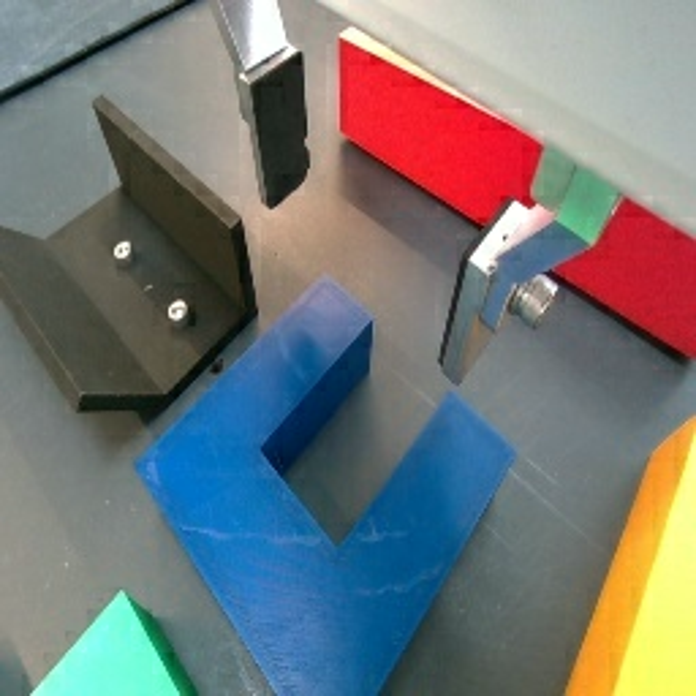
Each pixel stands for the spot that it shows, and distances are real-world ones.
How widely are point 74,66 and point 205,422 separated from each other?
31.6 centimetres

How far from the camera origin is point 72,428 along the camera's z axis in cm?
19.5

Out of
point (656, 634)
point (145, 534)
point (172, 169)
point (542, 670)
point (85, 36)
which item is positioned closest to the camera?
point (656, 634)

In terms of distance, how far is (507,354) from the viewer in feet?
0.695

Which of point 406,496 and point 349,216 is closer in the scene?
point 406,496

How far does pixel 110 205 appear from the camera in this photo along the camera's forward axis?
10.04 inches

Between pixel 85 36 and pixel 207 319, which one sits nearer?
pixel 207 319

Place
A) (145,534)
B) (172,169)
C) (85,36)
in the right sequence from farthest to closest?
(85,36) > (172,169) > (145,534)

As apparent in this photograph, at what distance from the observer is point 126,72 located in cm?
34.1

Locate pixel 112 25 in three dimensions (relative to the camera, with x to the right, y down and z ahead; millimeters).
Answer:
(-194, -206, 358)

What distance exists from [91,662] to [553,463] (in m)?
0.181

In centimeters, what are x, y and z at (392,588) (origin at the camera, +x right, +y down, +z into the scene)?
(1.7, 5.7, 13.4)

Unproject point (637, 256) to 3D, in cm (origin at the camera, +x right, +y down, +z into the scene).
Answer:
(14.0, -3.2, 19.9)

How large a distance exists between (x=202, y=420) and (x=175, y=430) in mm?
10

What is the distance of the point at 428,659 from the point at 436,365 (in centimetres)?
9.8

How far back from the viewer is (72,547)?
0.170 meters

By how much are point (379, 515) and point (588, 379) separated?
127 millimetres

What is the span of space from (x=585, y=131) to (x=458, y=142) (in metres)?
0.190

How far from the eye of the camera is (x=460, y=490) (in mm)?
149

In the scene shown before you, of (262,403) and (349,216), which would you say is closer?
(262,403)

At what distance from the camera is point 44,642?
154mm

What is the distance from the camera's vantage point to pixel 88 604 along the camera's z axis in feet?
0.526

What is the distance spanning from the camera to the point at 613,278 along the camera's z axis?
0.693 ft
